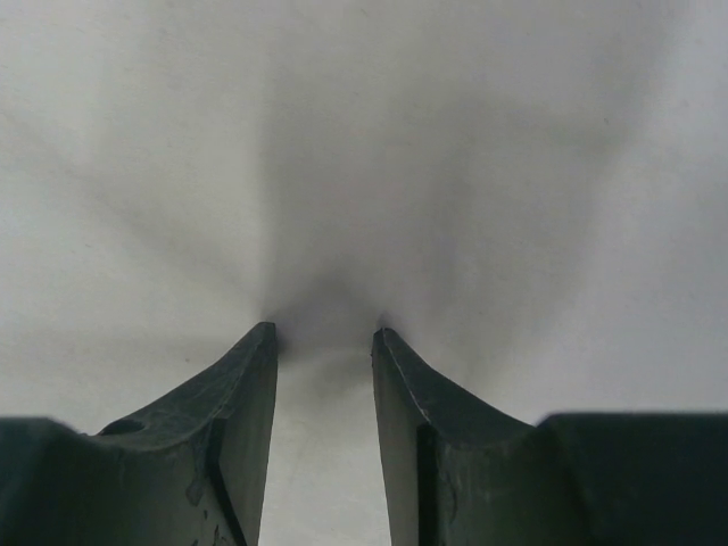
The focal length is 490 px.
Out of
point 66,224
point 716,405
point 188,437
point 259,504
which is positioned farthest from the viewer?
point 716,405

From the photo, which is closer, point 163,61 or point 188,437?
point 188,437

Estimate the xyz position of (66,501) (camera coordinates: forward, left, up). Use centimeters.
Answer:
(3.5, 2.2, -1.7)

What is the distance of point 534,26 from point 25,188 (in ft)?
0.442

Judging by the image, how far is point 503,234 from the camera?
0.137 m

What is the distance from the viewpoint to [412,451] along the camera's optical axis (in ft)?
0.242

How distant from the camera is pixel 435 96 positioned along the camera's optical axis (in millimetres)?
122

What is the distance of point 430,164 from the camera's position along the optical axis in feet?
0.422

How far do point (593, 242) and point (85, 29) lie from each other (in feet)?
0.461

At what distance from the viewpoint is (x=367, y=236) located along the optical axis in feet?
0.445

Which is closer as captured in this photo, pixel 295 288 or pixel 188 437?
pixel 188 437

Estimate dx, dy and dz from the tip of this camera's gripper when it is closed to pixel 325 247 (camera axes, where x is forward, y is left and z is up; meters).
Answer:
(-0.012, -0.001, 0.027)

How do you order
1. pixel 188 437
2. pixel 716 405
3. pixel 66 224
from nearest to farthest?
pixel 188 437 < pixel 66 224 < pixel 716 405

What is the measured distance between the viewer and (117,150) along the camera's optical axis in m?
0.123

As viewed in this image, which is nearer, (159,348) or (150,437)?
(150,437)

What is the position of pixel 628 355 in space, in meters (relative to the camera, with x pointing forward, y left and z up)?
(0.155, -0.081, -0.025)

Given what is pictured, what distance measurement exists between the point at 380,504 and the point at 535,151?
0.427 ft

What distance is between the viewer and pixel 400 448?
3.34 inches

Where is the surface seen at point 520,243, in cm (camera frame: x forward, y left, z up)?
(13.9, -4.3, 0.8)

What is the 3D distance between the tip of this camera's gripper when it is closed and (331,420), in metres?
0.031

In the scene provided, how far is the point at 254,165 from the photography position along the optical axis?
0.415 feet

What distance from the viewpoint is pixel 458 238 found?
13.7 centimetres

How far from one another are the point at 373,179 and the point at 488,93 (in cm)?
3.5

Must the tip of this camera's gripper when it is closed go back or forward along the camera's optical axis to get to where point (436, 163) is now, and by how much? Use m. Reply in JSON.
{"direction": "back", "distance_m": 0.020}

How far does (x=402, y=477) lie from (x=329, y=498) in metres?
0.103

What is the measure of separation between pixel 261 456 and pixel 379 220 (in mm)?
67

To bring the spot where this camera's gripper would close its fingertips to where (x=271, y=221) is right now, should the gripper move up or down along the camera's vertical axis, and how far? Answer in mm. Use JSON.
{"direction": "up", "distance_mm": 34}
